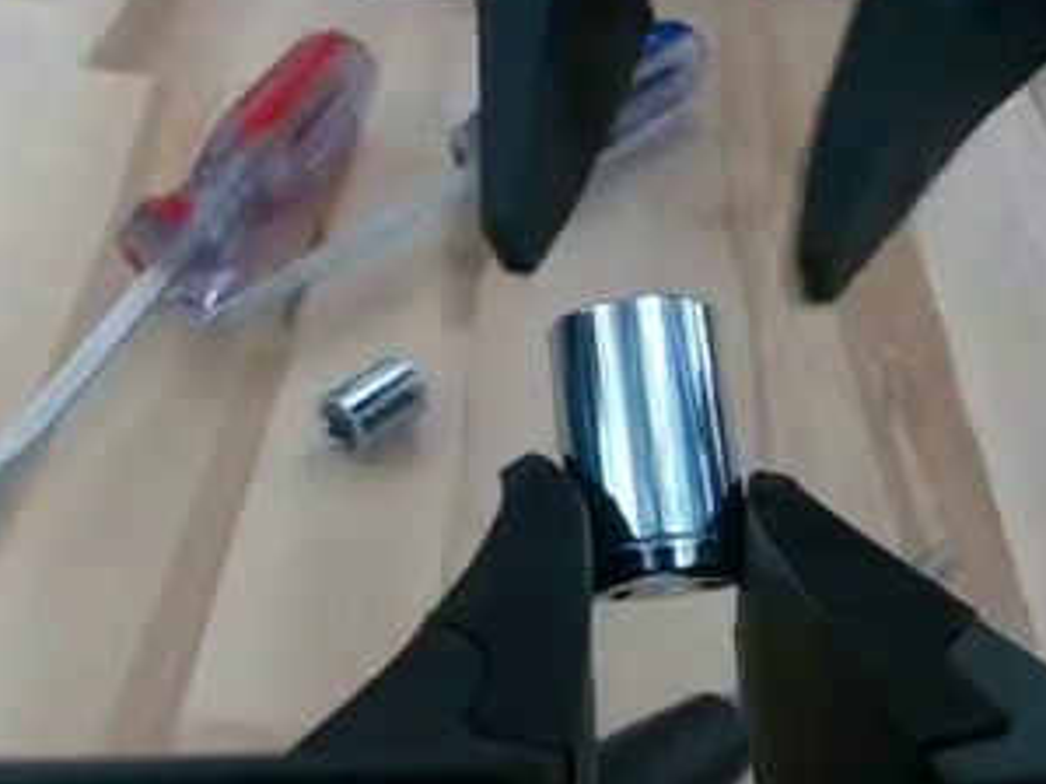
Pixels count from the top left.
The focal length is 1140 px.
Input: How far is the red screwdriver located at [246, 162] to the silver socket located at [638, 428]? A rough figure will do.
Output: 21 cm
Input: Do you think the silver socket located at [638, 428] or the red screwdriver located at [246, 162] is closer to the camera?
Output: the silver socket
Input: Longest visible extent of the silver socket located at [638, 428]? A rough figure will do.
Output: 3 cm
